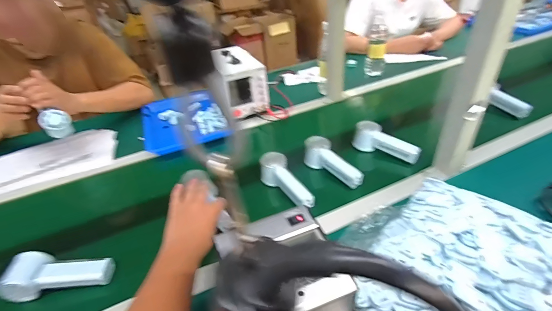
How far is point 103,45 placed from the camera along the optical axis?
1014 mm

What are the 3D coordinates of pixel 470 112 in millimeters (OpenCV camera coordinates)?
(354, -77, 519)

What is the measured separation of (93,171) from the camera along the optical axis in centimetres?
77.3

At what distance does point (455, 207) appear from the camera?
1.593 ft

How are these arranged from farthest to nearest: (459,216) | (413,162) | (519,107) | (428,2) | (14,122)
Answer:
(428,2) > (14,122) > (519,107) > (413,162) > (459,216)

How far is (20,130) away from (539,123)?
6.292 feet

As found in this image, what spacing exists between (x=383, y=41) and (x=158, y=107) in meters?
0.841

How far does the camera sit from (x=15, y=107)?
0.741 metres

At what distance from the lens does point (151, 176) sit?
3.044 feet

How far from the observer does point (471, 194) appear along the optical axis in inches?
19.46

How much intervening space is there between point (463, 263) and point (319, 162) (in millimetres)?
331

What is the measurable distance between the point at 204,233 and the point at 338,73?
0.698 meters

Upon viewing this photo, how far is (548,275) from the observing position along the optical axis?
1.232 ft

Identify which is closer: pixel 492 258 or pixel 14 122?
pixel 492 258

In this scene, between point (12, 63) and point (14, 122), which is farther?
point (14, 122)

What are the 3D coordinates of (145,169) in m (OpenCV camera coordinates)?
(-0.419, 0.045, 0.914)

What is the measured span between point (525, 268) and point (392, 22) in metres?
1.379

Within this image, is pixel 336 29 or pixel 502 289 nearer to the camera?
pixel 502 289

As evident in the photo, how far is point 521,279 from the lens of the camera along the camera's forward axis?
0.379m

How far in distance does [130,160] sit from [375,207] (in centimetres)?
63.8

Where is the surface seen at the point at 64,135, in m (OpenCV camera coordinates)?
(-0.587, -0.056, 0.795)

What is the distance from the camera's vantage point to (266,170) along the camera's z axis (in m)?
0.623

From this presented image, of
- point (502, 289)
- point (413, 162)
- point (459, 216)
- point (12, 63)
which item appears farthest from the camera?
point (12, 63)
